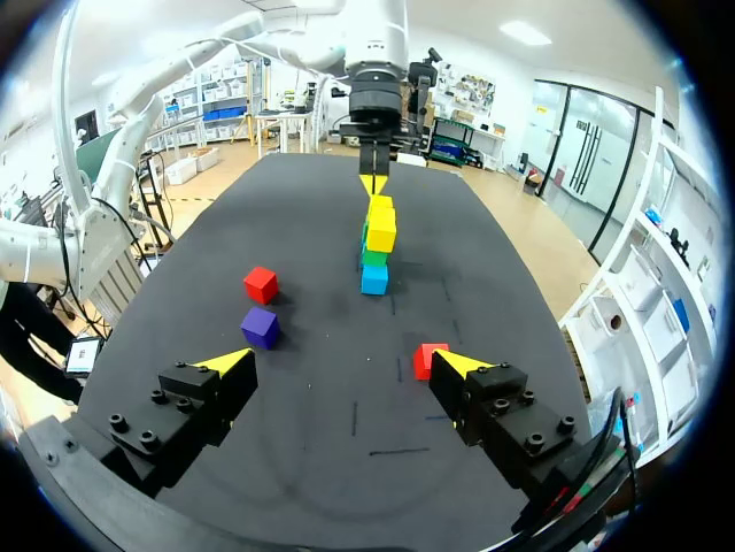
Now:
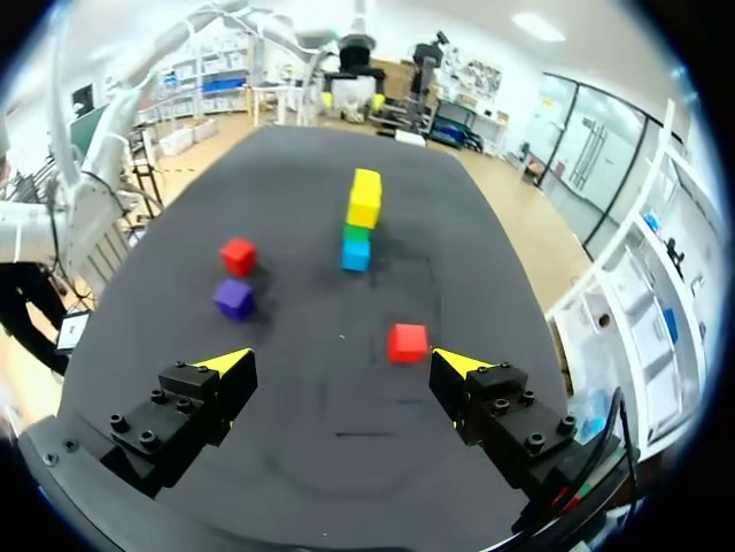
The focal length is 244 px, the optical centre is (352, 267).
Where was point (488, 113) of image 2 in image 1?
[485, 127]
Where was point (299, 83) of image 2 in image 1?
[300, 109]
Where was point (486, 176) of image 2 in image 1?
[488, 191]
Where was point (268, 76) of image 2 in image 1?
[268, 104]
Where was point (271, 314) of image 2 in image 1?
[297, 340]
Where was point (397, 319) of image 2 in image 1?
[420, 339]
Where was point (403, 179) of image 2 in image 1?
[412, 202]
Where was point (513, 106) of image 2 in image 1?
[508, 117]
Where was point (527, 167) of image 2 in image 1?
[527, 178]
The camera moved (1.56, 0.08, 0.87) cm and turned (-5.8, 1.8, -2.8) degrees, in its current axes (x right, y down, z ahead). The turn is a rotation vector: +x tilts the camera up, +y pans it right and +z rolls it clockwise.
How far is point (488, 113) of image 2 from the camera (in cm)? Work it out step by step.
In image 1: (485, 127)
Lens distortion: too large to triangulate
Depth by eye ≈ 339.0 cm
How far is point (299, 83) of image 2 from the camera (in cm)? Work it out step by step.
In image 1: (300, 109)
Lens distortion: too large to triangulate
Depth by eye ≈ 170.6 cm
